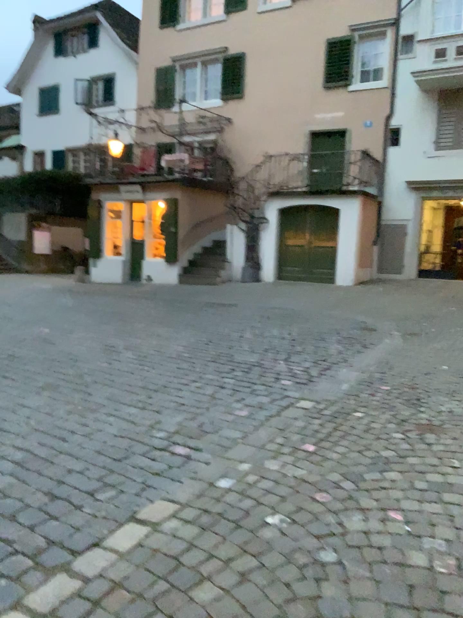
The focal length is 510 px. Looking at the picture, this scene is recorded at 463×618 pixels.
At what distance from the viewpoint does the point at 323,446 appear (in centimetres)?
305

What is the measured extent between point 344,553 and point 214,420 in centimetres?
163

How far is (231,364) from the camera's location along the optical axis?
500 centimetres

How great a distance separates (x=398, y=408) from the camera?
3.75 meters

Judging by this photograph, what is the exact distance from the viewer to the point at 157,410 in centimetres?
372

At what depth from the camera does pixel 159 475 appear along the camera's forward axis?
106 inches

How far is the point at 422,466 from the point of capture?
9.05 ft

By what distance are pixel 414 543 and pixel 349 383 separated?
93.0 inches

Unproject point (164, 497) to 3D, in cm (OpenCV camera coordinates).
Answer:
(-32, 94, 246)

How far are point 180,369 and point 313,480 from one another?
2373 mm

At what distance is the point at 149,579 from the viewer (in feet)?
6.20

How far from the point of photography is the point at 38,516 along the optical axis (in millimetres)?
2301

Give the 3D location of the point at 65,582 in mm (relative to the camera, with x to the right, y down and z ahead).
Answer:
(-612, 1032, 1892)

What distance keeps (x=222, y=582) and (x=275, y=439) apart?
135cm

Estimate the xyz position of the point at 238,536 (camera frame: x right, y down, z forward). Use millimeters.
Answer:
(34, 975, 2137)

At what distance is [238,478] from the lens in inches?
105

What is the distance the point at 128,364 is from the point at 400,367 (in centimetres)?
262
